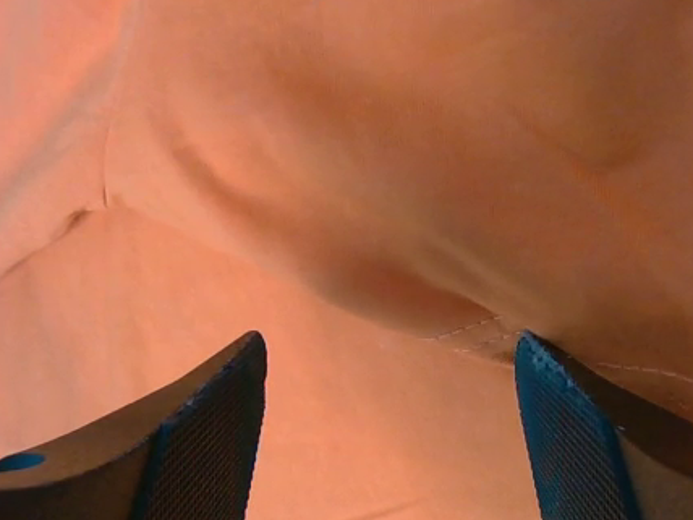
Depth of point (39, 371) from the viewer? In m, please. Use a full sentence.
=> The camera is separated from point (39, 371) by 0.29 m.
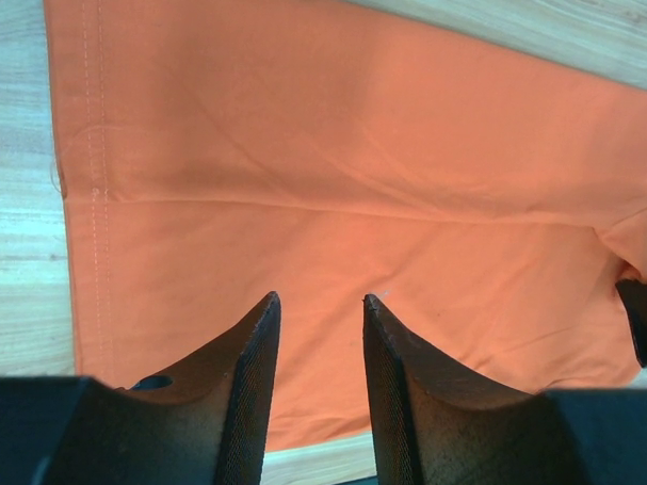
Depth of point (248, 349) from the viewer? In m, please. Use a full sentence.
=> The camera is separated from point (248, 349) by 0.09 m.
